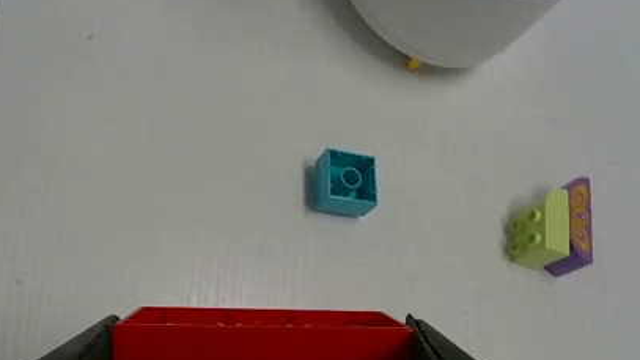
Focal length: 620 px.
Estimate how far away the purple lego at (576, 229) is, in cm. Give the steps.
Actual size ≈ 6.5 cm
Opposite edges: (566, 272), (589, 180)
Size in the image = √((589 − 566)² + (272 − 180)²) = 95 px
Depth = focal length × actual size / size in the image = 620 × 6.5 / 95 = 42.4 cm
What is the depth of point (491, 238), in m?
0.411
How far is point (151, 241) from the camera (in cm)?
32.7
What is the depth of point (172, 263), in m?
0.327
